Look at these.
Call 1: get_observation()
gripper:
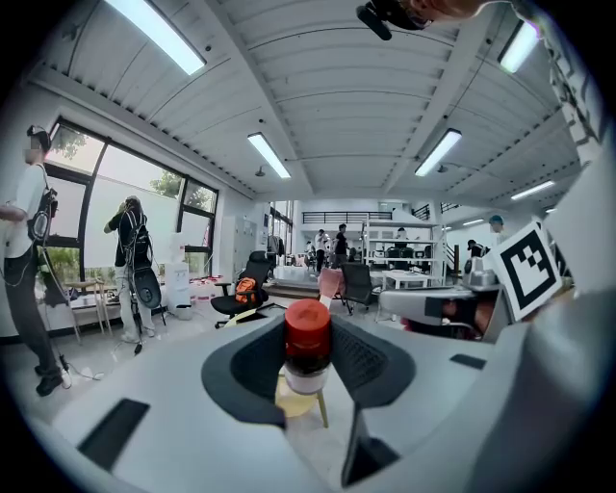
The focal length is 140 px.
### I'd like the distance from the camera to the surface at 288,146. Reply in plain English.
The surface at 288,146 appears at a camera distance of 6.4 feet.

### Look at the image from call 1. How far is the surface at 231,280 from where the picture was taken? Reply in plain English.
The surface at 231,280 appears at a camera distance of 9.5 feet.

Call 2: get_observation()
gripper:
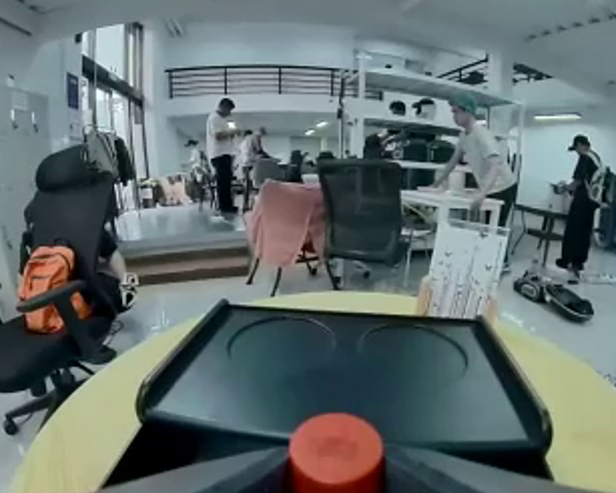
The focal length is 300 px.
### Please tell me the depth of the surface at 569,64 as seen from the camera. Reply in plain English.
Measured from the camera, the surface at 569,64 is 10.4 feet away.

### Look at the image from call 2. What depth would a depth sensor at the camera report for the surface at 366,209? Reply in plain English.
The surface at 366,209 appears at a camera distance of 5.6 feet.

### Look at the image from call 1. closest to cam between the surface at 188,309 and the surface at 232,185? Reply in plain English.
Of the surface at 188,309 and the surface at 232,185, the lower depth value goes to the surface at 188,309.

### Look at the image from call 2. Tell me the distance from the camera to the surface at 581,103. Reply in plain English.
The distance from the camera to the surface at 581,103 is 13.3 feet.

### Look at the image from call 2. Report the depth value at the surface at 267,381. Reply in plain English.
From the lens, the surface at 267,381 is about 0.6 feet away.

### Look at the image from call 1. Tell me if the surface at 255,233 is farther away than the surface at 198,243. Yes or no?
Yes.

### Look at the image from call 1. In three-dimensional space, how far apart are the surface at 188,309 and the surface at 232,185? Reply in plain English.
A straight line from the surface at 188,309 to the surface at 232,185 would be 9.4 feet long.

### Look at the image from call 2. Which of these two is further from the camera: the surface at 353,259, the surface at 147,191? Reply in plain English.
Between the surface at 353,259 and the surface at 147,191, the greater distance from the camera belongs to the surface at 147,191.

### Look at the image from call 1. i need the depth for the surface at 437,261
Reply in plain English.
The surface at 437,261 lies at roughly 9.6 feet from the camera.

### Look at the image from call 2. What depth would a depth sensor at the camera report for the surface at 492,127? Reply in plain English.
Relative to the camera, the surface at 492,127 sits at a depth of 11.0 feet.

